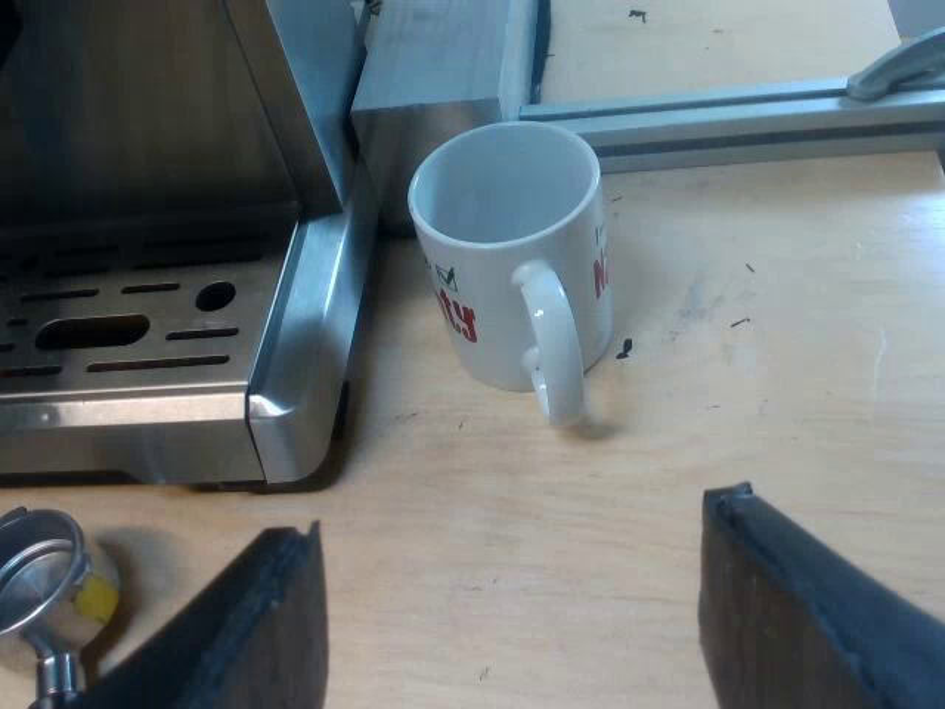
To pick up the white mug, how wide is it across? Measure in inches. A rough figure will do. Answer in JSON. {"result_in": 3}
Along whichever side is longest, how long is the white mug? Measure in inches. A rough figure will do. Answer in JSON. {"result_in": 5}
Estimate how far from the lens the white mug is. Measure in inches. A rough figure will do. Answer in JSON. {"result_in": 14}
